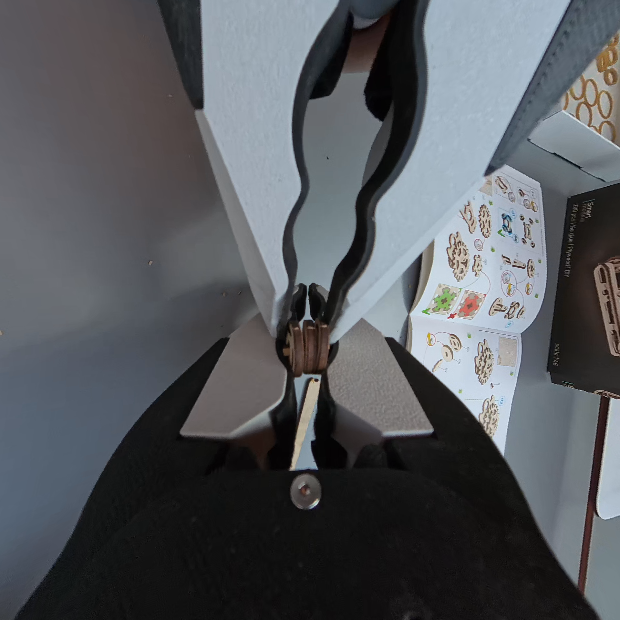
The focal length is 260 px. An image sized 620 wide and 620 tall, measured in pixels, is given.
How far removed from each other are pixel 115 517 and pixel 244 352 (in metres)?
0.049

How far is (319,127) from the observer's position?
172mm

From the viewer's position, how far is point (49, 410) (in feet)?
0.419

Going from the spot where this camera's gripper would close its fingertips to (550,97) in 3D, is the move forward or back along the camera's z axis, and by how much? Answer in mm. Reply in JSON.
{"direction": "back", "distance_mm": 101}

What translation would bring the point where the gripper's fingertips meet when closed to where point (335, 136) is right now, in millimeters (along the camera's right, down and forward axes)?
(19, -105, 24)

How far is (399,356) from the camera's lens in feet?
0.285

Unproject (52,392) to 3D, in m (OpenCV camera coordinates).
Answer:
(-0.127, 0.040, 0.128)

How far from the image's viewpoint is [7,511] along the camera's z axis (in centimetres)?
12.3

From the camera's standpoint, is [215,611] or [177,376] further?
[177,376]

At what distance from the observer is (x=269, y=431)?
7.0 cm

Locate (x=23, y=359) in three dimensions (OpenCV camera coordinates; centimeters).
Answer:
(-13.6, 2.4, 12.3)

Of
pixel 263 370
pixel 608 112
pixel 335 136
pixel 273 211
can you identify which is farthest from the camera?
pixel 608 112

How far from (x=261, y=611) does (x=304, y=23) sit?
0.311 ft

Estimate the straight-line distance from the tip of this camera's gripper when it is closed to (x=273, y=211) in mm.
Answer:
92

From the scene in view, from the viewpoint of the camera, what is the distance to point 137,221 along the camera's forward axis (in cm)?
13.7

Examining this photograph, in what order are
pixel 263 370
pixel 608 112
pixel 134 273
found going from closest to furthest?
pixel 263 370, pixel 134 273, pixel 608 112

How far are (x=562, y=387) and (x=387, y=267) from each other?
14.00 inches

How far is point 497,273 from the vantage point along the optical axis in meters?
0.220

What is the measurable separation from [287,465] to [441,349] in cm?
14.8

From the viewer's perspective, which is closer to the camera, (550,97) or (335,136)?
(550,97)

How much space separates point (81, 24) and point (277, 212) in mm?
165

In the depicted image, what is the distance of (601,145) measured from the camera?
0.246 m

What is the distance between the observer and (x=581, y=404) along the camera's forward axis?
1.006 feet

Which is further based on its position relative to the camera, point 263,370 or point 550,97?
point 263,370

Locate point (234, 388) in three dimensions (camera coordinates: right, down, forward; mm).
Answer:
(-22, 23, 76)

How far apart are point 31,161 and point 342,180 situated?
165mm

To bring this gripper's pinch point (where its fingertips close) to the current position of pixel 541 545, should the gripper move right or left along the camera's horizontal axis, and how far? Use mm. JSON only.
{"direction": "right", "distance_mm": 43}
